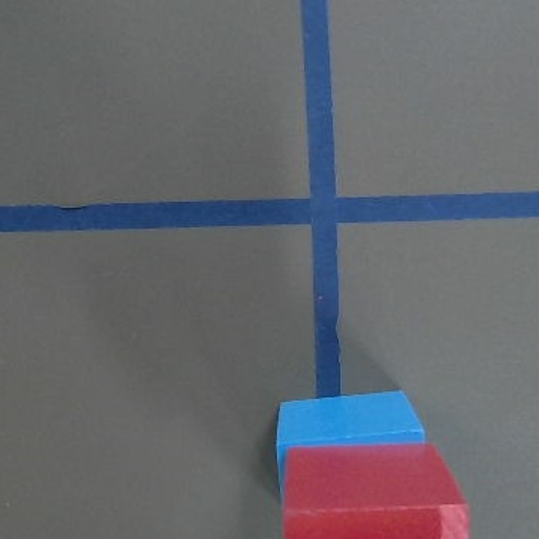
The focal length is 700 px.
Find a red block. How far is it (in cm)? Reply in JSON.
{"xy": [375, 502], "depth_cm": 19.1}
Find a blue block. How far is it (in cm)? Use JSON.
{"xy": [383, 417], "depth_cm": 25.0}
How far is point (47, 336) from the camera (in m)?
0.273
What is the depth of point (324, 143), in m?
0.268
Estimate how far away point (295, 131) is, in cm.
26.7
